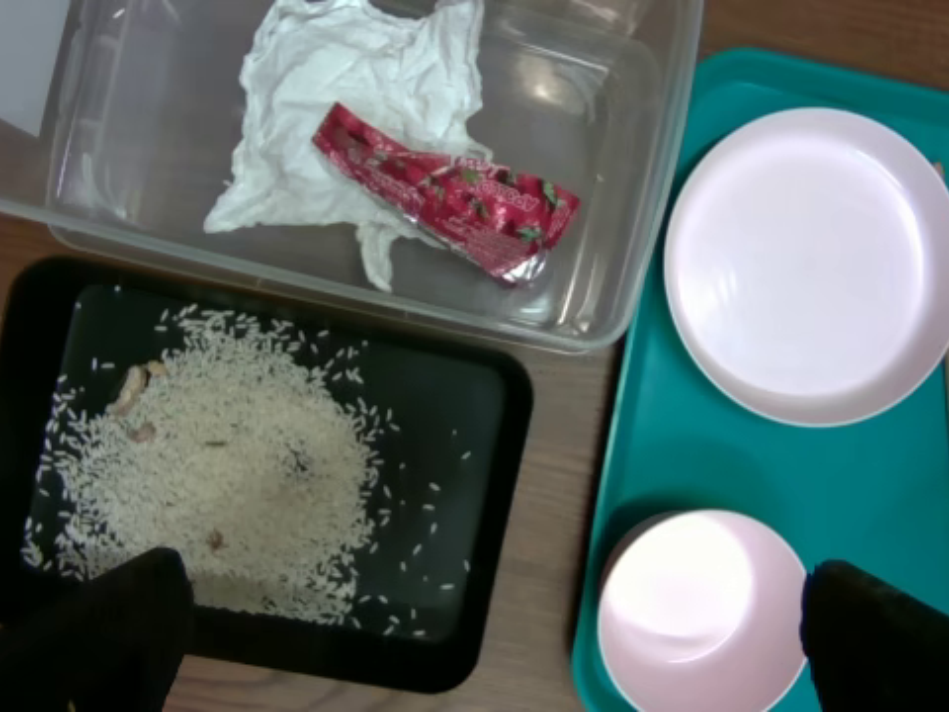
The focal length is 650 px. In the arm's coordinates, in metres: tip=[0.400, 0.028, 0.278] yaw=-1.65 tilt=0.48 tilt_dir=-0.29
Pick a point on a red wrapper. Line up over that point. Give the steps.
Red wrapper: pixel (495, 210)
Going straight down, the gripper lands at: (447, 422)
Error right in the picture ≈ 0.022 m
Error up in the picture ≈ 0.115 m
Picture right, in the arm's axes = (cos(yaw), sin(yaw)) = (cos(-1.65), sin(-1.65)) = (-0.079, -0.997)
Picture up, in the arm's axes = (-sin(yaw), cos(yaw)) = (0.997, -0.079)
Move = error right * picture right + error up * picture up = 0.022 * (-0.079, -0.997) + 0.115 * (0.997, -0.079) = (0.113, -0.031) m
New position = tip + move = (0.400, 0.028) + (0.113, -0.031) = (0.513, -0.003) m
Distance to move = sqrt(0.113^2 + (-0.031)^2) = 0.117 m
Lined up already (within 0.02 m)? 0.117 >= 0.02, so no
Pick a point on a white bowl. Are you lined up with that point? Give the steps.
White bowl: pixel (817, 254)
Going straight down, the gripper lands at: (447, 422)
Error right in the picture ≈ 0.224 m
Error up in the picture ≈ 0.103 m
Picture right, in the arm's axes = (cos(yaw), sin(yaw)) = (cos(-1.65), sin(-1.65)) = (-0.079, -0.997)
Picture up, in the arm's axes = (-sin(yaw), cos(yaw)) = (0.997, -0.079)
Move = error right * picture right + error up * picture up = 0.224 * (-0.079, -0.997) + 0.103 * (0.997, -0.079) = (0.085, -0.231) m
New position = tip + move = (0.400, 0.028) + (0.085, -0.231) = (0.485, -0.203) m
Distance to move = sqrt(0.085^2 + (-0.231)^2) = 0.246 m
Lined up (within 0.02 m)? 0.246 >= 0.02, so no
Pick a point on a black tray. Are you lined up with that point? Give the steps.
Black tray: pixel (455, 386)
Going straight down, the gripper lands at: (447, 422)
Error right in the picture ≈ 0.004 m
Error up in the picture ≈ 0.020 m
Picture right, in the arm's axes = (cos(yaw), sin(yaw)) = (cos(-1.65), sin(-1.65)) = (-0.079, -0.997)
Picture up, in the arm's axes = (-sin(yaw), cos(yaw)) = (0.997, -0.079)
Move = error right * picture right + error up * picture up = 0.004 * (-0.079, -0.997) + 0.020 * (0.997, -0.079) = (0.020, -0.006) m
New position = tip + move = (0.400, 0.028) + (0.020, -0.006) = (0.420, 0.022) m
Distance to move = sqrt(0.020^2 + (-0.006)^2) = 0.021 m
Lined up (within 0.02 m)? 0.021 >= 0.02, so no
